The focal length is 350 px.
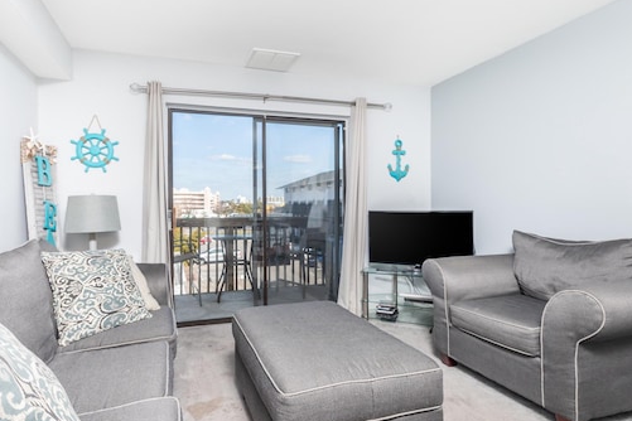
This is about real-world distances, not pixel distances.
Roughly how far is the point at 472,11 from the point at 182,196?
274 cm

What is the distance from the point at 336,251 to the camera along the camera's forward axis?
3888 mm

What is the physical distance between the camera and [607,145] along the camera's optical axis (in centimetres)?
262

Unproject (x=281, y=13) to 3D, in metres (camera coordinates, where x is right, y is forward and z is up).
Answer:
(-0.25, 2.47, 1.38)

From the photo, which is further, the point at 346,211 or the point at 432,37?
the point at 346,211

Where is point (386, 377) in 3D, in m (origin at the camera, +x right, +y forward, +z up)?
(0.26, 1.37, -0.63)

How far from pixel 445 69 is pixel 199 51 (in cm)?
239

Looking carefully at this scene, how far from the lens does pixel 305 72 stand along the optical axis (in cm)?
358

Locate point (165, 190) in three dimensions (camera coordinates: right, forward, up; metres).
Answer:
(-1.38, 3.11, 0.18)

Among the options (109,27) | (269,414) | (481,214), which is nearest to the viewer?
(269,414)

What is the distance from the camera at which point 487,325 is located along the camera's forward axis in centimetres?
216

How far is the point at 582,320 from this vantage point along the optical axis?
1.72 m

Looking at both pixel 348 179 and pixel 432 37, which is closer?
pixel 432 37

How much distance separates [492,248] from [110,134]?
141 inches

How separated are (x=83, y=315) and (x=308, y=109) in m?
2.72

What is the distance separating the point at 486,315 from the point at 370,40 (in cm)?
222

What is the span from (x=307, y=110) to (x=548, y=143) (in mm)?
2076

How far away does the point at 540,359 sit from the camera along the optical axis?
1.91 m

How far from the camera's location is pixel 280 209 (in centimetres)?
362

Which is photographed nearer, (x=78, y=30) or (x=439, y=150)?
(x=78, y=30)

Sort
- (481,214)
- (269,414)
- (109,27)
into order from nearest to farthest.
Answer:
1. (269,414)
2. (109,27)
3. (481,214)

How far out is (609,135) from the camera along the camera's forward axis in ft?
8.56

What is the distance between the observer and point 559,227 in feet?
9.49
